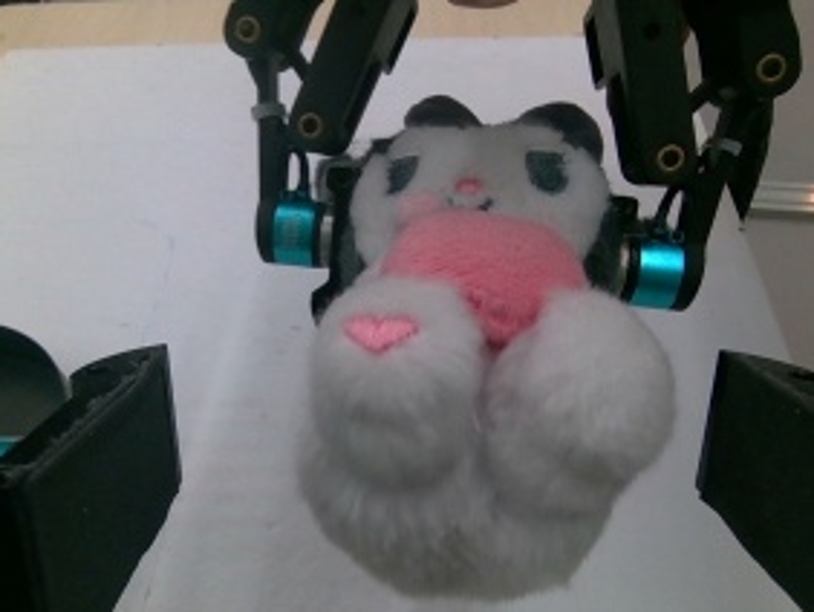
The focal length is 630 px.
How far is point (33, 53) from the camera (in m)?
0.479
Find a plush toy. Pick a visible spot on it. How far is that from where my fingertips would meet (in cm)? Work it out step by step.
Where the fingertips would meet: at (429, 387), depth ≈ 11.4 cm
Plush toy: at (492, 376), depth ≈ 7.6 cm
Forward = object depth - fingertip depth = 7.6 - 11.4 = -3.8 cm
Right of the fingertips ≈ 0.5 cm
Down from the fingertips ≈ -0.4 cm
Distance = sqrt(forward^2 + right^2 + down^2) = sqrt((-3.8)^2 + 0.5^2 + (-0.4)^2) = 3.9 cm
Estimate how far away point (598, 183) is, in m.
0.113
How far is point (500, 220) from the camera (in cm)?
9.3
